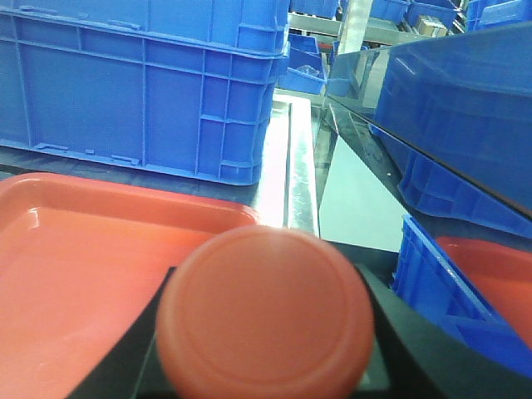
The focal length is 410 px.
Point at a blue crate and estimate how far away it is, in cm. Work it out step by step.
Pixel: (108, 96)
Endpoints: (121, 165), (142, 36)
Size in pixels = sqrt((142 - 121)**2 + (165 - 36)**2) = 131 px
True size ~ 15.5 cm
Depth = focal length * true size / size in pixels = 410 * 15.5 / 131 = 48.5 cm
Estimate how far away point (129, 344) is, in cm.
8.4
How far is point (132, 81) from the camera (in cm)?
45.0
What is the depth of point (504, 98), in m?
0.152
